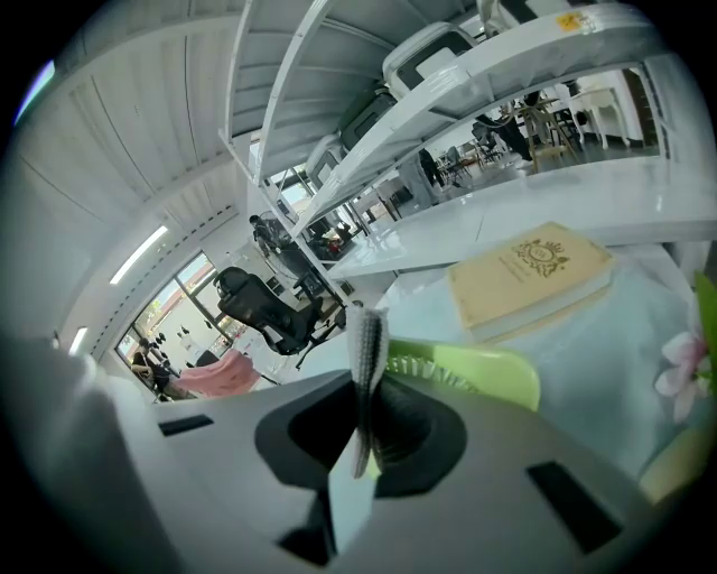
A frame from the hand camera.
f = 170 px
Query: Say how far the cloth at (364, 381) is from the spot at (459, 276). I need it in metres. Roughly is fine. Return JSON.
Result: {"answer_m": 0.24}
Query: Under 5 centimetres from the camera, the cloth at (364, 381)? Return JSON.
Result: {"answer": false}
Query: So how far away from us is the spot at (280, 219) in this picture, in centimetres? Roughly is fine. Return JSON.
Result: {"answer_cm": 100}
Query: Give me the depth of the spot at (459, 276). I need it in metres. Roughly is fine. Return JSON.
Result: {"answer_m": 0.25}
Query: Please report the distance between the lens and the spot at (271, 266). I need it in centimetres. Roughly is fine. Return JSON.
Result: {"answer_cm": 351}
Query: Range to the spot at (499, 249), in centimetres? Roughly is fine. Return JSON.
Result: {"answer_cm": 24}
